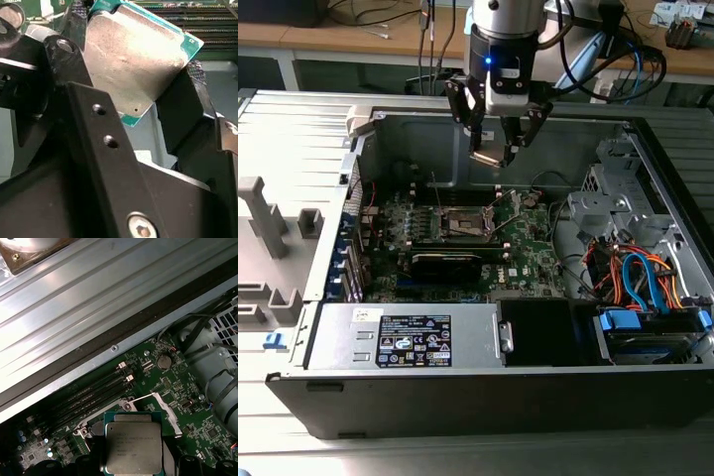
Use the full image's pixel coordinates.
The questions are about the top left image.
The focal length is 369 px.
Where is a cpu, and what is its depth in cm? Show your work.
Pixel: (134, 58)
Edges: (87, 15), (167, 85)
Size in the image = sqrt((167 - 87)^2 + (85 - 15)^2) = 106 px
Real size: about 4.2 cm
Distance from the camera = focal length * real size / size in the image = 369 * 4.2 / 106 = 14.6 cm
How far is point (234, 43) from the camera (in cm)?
29.3
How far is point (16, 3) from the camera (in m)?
0.278
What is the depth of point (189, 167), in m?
0.116
